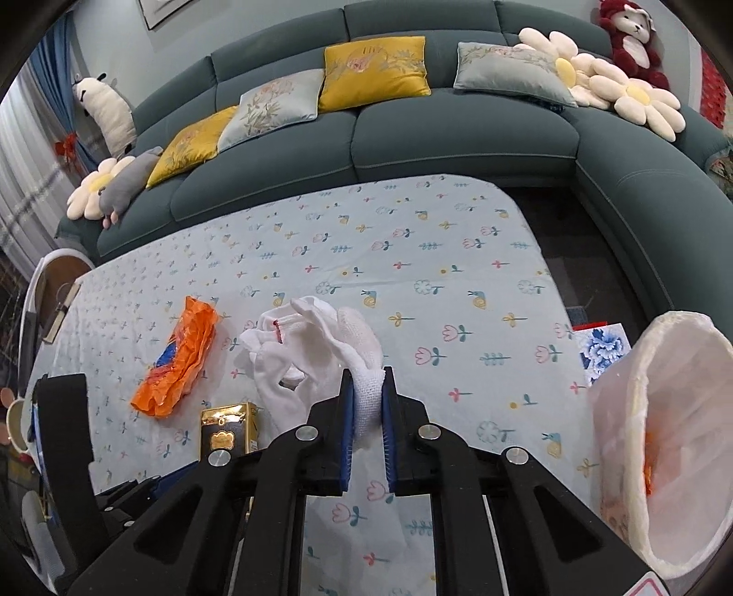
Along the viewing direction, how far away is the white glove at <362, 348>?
0.134 meters
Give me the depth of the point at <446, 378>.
0.202 meters
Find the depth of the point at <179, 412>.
0.226 meters
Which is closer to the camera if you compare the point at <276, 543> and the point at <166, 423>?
the point at <276, 543>
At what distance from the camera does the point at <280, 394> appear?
0.162 meters
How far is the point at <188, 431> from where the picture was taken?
0.212 meters
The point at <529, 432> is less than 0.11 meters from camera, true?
no
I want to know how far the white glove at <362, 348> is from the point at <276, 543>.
0.100 meters
